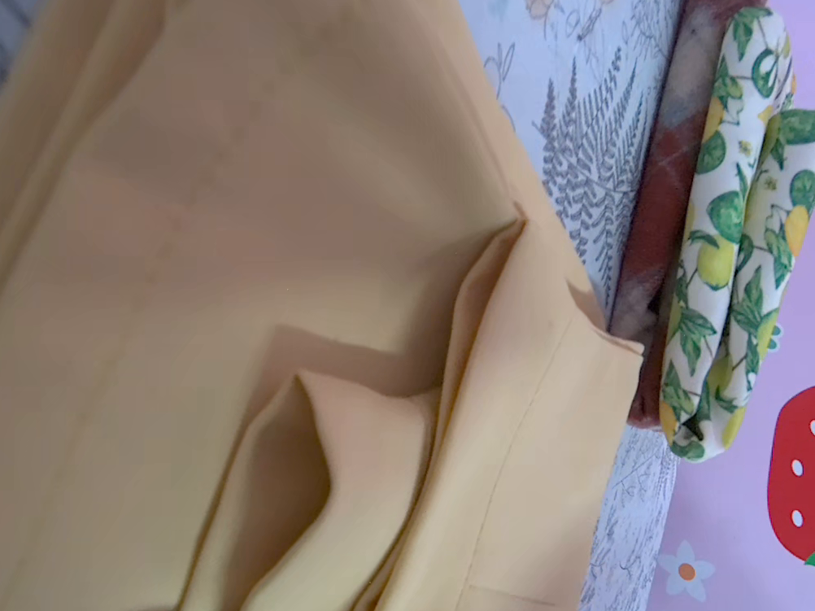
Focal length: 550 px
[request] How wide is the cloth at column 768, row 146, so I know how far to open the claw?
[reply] About 2.1 in
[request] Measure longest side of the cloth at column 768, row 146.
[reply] About 7.4 in
